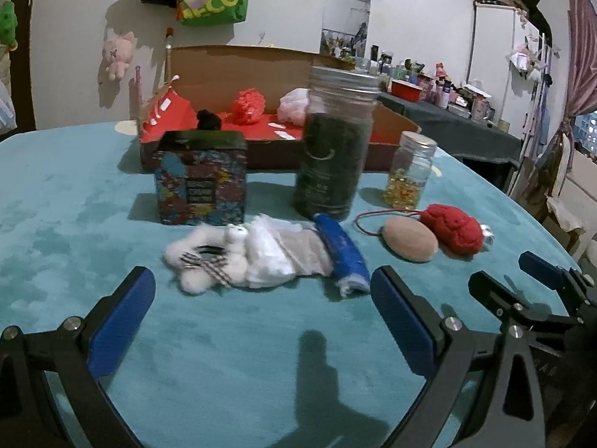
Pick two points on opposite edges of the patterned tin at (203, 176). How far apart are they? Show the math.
Physical span: about 6.6 cm
Endpoints: (154, 176), (246, 176)
Apparent span = 246 - 154 = 92 px
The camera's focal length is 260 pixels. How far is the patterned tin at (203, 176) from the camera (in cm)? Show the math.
Depth = focal length * physical span / apparent span = 260 * 6.6 / 92 = 18.7 cm
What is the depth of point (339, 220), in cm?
22.3
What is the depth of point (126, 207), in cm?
21.1
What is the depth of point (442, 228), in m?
0.20
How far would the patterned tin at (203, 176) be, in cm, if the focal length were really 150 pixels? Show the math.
Depth = focal length * physical span / apparent span = 150 * 6.6 / 92 = 10.8 cm
